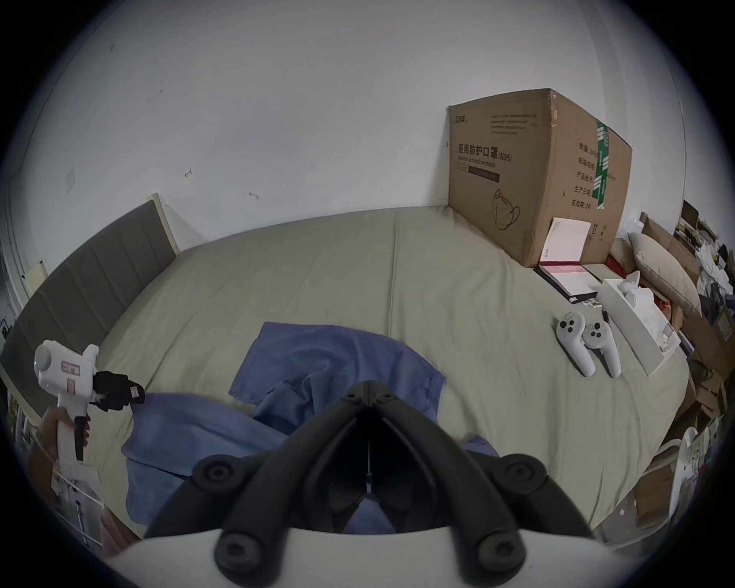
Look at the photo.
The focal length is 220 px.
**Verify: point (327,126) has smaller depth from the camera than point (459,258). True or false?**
false

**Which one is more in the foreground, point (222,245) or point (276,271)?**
point (276,271)

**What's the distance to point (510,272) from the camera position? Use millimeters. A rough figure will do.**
485 millimetres

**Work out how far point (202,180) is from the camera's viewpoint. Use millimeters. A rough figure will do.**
759 millimetres

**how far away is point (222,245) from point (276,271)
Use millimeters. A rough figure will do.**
503 millimetres

